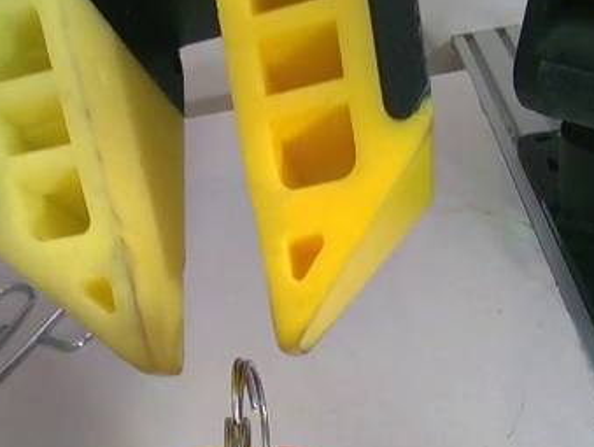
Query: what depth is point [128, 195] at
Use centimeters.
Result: About 10.1 centimeters.
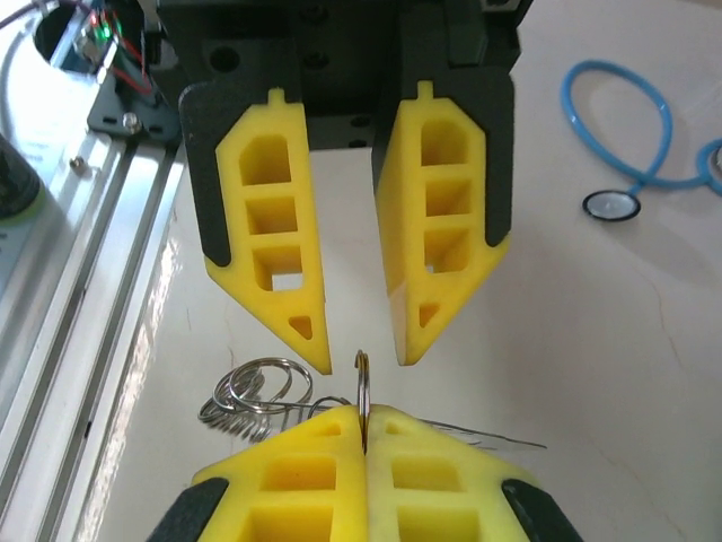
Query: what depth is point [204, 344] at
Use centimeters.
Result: About 30.1 centimeters.
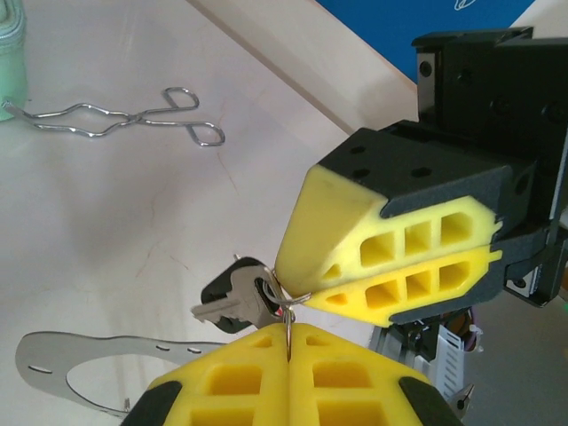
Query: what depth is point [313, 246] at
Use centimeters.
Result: About 10.1 centimeters.
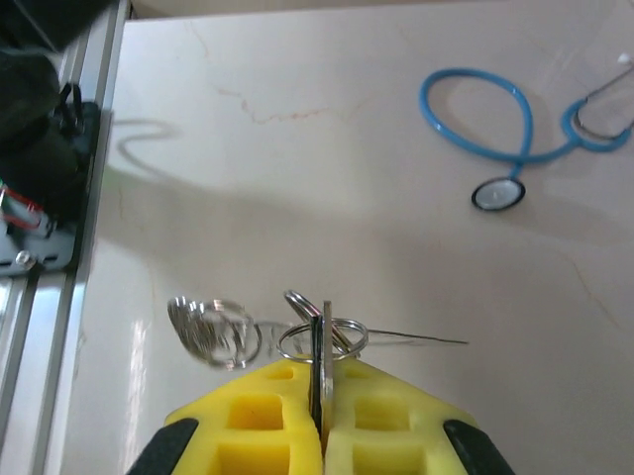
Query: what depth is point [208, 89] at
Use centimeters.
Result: About 43.3 centimeters.
